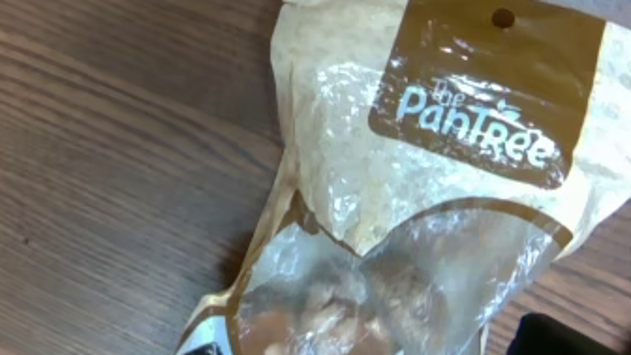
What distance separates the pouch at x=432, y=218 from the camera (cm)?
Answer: approx. 24.1cm
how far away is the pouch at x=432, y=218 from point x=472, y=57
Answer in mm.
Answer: approx. 62mm
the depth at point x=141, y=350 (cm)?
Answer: approx. 30.4cm
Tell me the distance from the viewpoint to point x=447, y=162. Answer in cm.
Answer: approx. 23.3cm
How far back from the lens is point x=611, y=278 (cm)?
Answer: approx. 28.2cm
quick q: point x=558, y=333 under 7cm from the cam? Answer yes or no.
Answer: no
